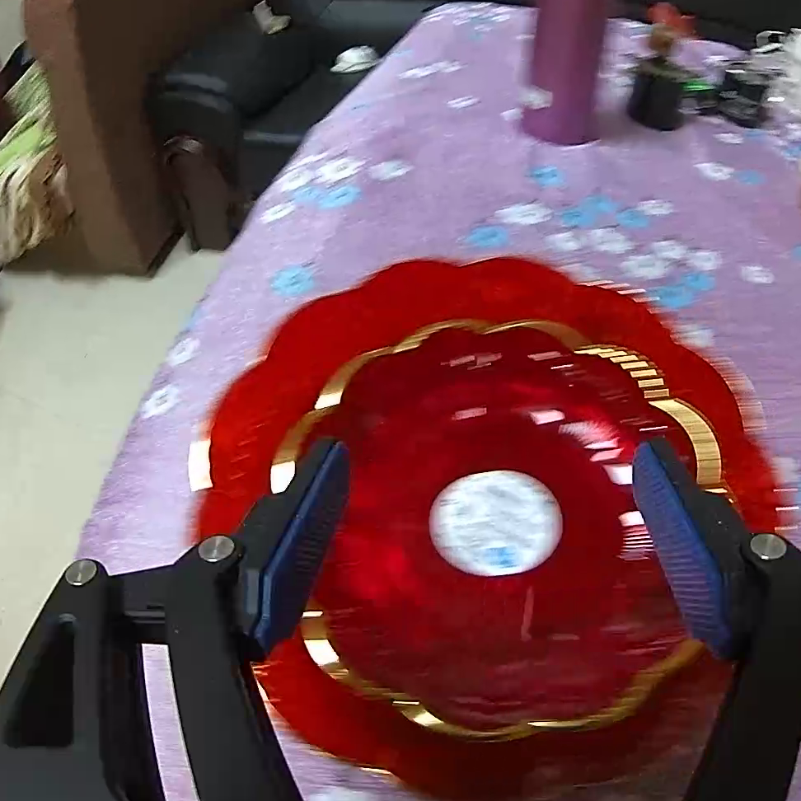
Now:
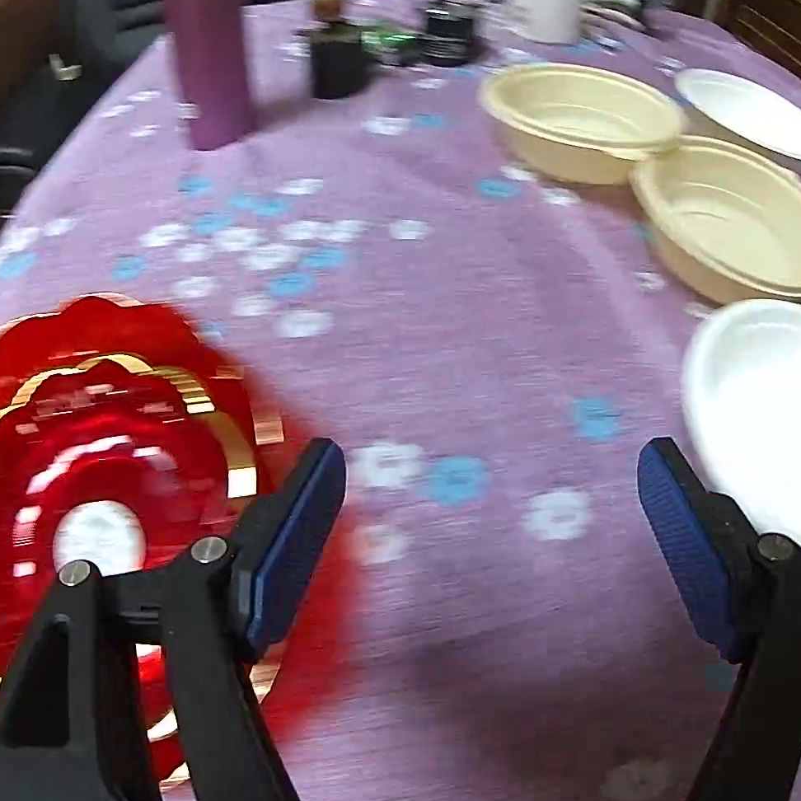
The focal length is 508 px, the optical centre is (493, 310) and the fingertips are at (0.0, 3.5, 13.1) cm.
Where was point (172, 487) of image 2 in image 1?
[601, 467]
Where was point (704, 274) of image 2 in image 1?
out of view
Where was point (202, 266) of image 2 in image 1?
[580, 257]
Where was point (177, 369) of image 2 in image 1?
[631, 354]
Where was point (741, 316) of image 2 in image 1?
out of view
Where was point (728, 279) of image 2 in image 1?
out of view
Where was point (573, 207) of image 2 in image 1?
out of view
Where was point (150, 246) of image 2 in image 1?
[510, 221]
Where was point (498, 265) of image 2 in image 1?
out of view
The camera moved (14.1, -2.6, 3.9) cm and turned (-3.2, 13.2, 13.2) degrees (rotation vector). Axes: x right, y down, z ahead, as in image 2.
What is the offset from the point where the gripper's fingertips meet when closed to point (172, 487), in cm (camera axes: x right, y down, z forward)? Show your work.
Match in image 1: (601, 467)
Lens distortion: too large to triangulate
Estimated depth ≈ 16.7 cm
Right of the camera ≈ -13.0 cm
Down from the camera ≈ 7.2 cm
Offset = (right, down, depth) - fingertips = (-13.0, 7.2, 16.7) - (0.0, 3.5, 13.1) = (-13.0, 3.7, 3.6) cm
Between the fingers? no
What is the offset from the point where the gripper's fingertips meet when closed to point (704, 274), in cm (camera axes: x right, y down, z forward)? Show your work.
Match in image 1: out of view, so can't triangulate
Estimated depth ≈ 26.2 cm
Right of the camera ≈ 11.6 cm
Down from the camera ≈ -2.0 cm
Offset = (right, down, depth) - fingertips = (11.6, -2.0, 26.2) - (0.0, 3.5, 13.1) = (11.6, -5.5, 13.1) cm
Between the fingers? no
